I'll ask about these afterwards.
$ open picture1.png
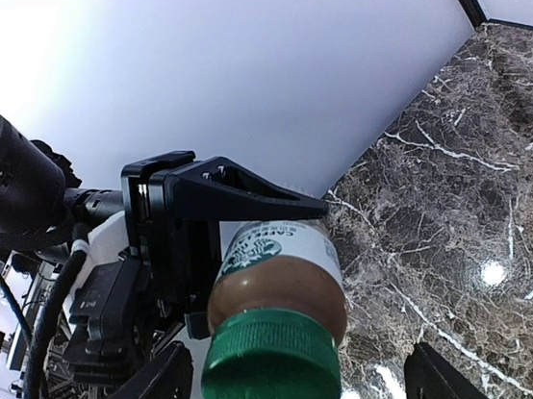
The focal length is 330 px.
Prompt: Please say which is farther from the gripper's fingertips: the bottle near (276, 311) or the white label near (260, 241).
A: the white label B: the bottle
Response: A

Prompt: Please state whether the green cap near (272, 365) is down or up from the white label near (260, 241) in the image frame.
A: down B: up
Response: A

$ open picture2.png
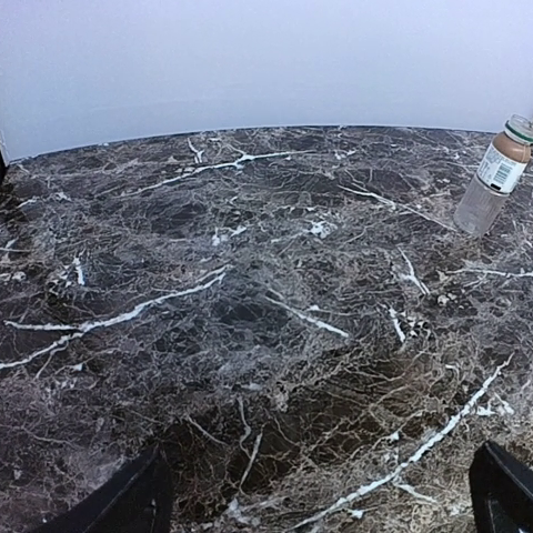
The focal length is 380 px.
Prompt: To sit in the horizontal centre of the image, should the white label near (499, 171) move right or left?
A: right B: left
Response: B

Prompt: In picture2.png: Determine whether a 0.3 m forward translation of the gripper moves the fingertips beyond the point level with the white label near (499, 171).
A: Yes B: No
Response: B

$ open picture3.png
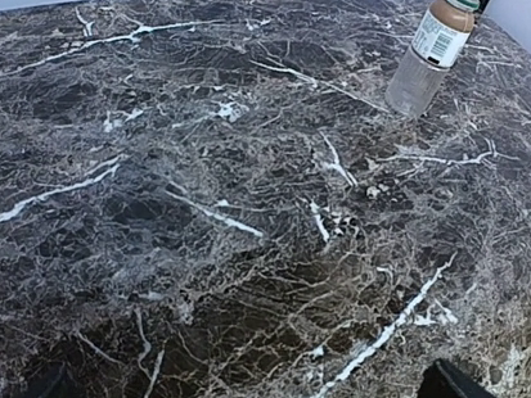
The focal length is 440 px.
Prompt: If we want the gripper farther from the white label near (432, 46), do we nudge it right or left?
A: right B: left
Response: B

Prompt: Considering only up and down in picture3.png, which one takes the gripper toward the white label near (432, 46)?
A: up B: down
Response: A

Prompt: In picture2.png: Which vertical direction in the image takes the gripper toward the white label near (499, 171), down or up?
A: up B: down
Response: A

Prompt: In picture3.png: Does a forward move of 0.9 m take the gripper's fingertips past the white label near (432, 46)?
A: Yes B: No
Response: A

